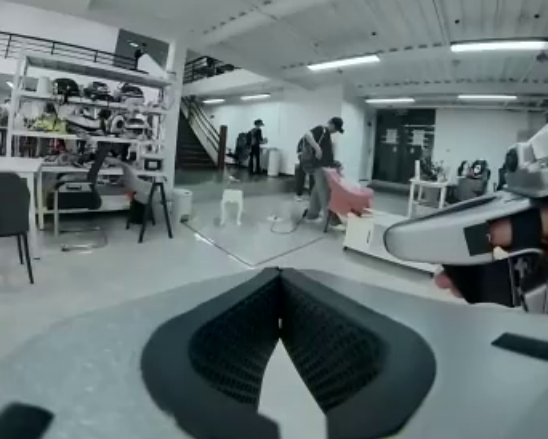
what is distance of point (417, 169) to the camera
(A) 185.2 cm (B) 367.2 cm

B

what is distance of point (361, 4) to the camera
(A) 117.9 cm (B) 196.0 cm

B

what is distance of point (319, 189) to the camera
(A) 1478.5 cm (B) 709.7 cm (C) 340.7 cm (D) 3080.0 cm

C

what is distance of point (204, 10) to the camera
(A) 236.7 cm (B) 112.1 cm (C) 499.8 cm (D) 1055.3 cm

A

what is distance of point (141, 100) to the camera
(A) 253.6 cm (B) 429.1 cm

A

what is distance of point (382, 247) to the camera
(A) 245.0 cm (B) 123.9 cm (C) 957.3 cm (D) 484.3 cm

A

